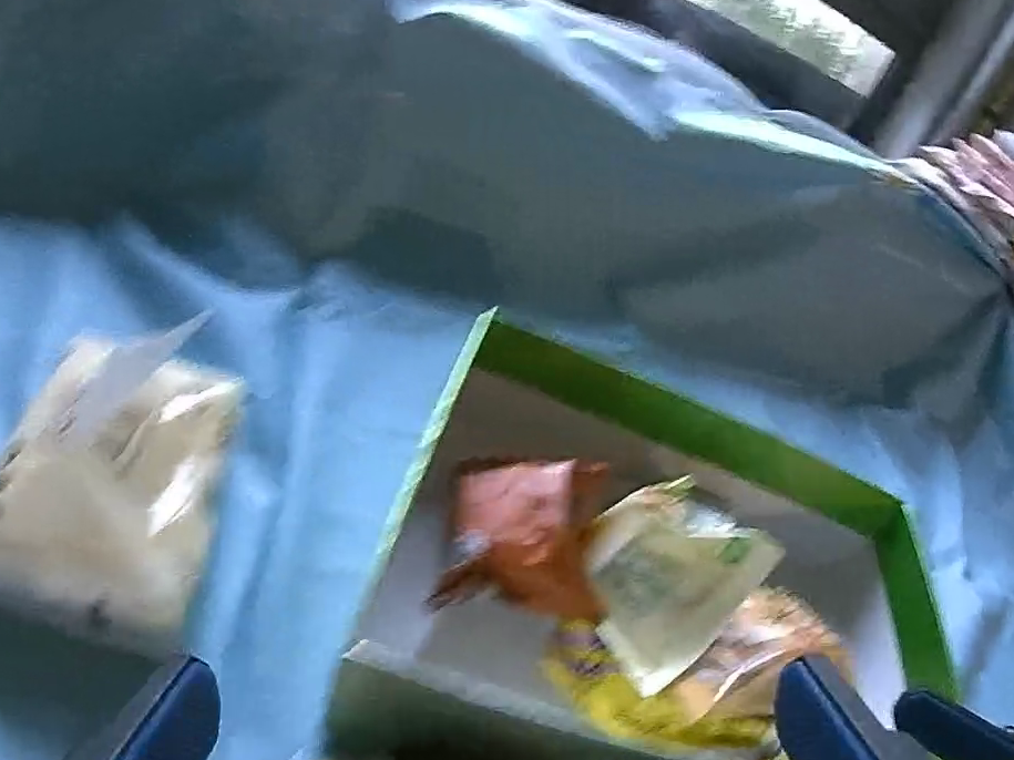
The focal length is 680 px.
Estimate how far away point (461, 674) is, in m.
0.266
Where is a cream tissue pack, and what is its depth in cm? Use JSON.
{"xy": [104, 499], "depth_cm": 19.8}
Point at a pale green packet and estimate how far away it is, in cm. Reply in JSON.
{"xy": [680, 587], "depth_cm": 27.9}
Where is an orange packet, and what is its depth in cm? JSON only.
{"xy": [525, 521], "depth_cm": 27.7}
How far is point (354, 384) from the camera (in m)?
0.356
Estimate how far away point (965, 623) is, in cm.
38.7
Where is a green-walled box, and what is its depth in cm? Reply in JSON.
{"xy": [669, 399], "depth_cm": 34.1}
